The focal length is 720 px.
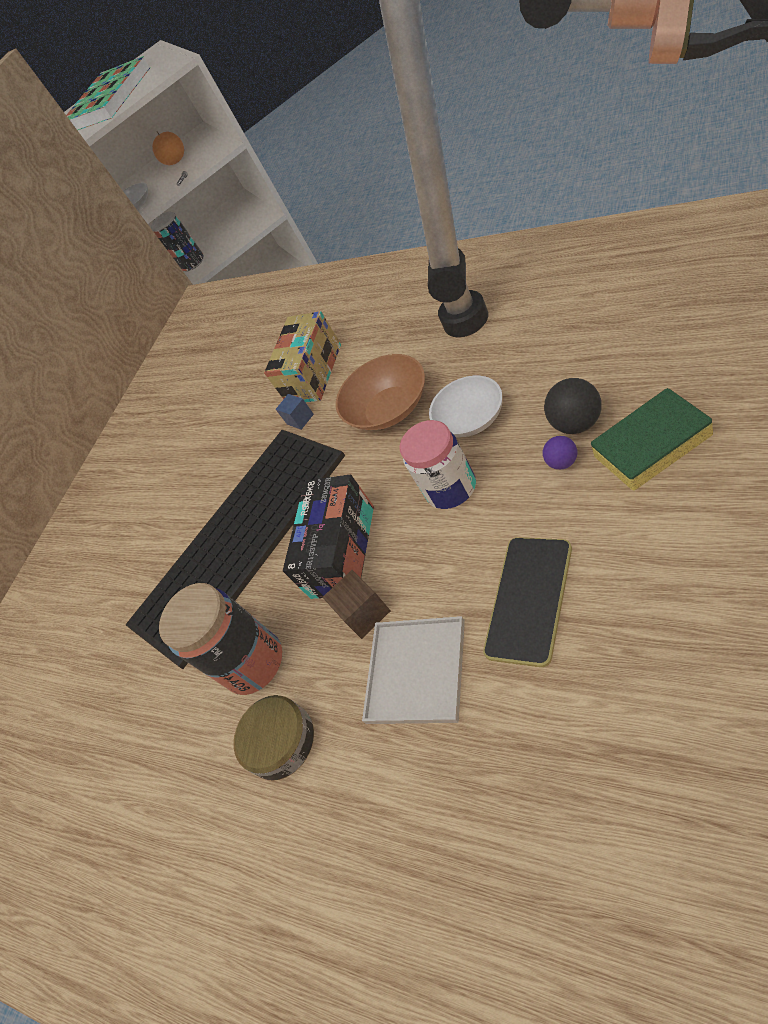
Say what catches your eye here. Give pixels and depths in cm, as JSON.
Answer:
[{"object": "block", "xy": [356, 604], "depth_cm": 80.8}]

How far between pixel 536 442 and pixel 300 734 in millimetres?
445

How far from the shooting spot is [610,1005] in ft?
1.83

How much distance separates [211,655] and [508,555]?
0.34 m

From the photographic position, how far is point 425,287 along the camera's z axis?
3.818 feet

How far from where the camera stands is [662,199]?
203.9cm

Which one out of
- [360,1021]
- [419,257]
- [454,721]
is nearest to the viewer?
[360,1021]

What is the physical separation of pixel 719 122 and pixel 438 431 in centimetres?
191.1

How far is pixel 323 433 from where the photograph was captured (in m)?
1.06

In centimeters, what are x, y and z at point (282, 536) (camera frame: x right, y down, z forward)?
(-13.7, 3.3, 97.3)

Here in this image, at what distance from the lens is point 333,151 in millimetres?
3023

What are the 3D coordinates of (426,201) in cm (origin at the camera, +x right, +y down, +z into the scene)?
(5.3, -38.7, 90.1)

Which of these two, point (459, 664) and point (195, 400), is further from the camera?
point (195, 400)

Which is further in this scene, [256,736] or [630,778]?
[256,736]

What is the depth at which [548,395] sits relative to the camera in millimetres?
855

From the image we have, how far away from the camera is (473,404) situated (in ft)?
3.18

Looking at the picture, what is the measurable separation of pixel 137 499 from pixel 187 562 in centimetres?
21.4

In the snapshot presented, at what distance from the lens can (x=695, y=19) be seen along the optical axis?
2490 millimetres
